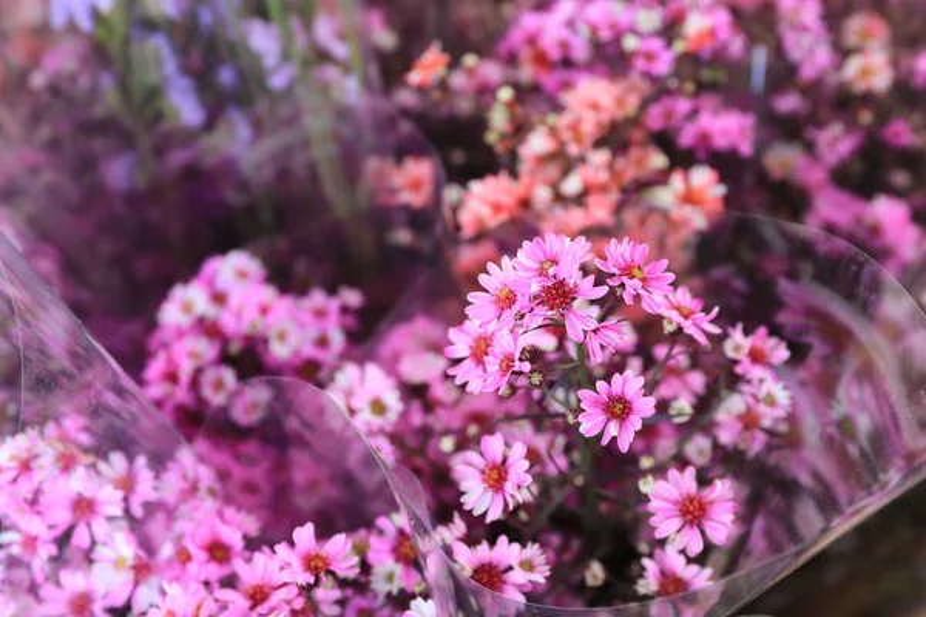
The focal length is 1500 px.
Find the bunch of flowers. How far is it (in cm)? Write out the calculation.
Pixel: (239, 338)
Opposite edges: (142, 374), (361, 296)
Size in the image = √((361 - 142)² + (374 - 296)²) = 232 px
Actual size ≈ 9.1 cm
Distance from the camera = focal length × actual size / size in the image = 1500 × 9.1 / 232 = 58.8 cm
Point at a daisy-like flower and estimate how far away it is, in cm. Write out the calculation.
Pixel: (491, 477)
Opposite edges: (474, 514), (516, 441)
Size in the image = √((516 - 474)² + (514 - 441)²) = 84 px
Actual size ≈ 2.4 cm
Distance from the camera = focal length × actual size / size in the image = 1500 × 2.4 / 84 = 42.9 cm
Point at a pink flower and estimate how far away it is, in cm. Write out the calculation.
Pixel: (692, 511)
Opposite edges: (650, 498), (732, 523)
Size in the image = √((732 - 650)² + (523 - 498)²) = 86 px
Actual size ≈ 2.5 cm
Distance from the camera = focal length × actual size / size in the image = 1500 × 2.5 / 86 = 43.6 cm
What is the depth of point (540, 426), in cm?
44.7
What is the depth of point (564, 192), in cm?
56.3
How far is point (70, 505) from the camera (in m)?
0.46
